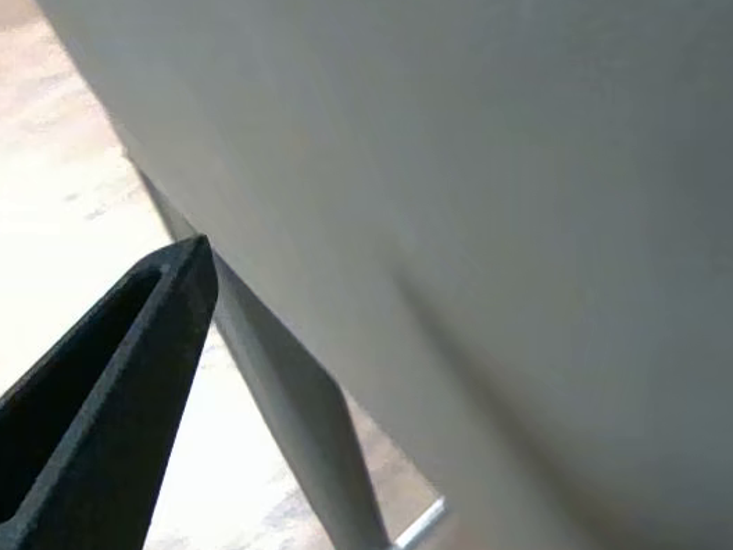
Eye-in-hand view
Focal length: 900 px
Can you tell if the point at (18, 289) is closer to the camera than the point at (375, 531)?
no

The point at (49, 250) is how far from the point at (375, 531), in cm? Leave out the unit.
81.3

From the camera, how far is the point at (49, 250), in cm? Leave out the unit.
131.2

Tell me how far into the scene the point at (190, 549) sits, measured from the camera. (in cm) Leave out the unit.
89.9

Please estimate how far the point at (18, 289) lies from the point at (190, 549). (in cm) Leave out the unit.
54.0

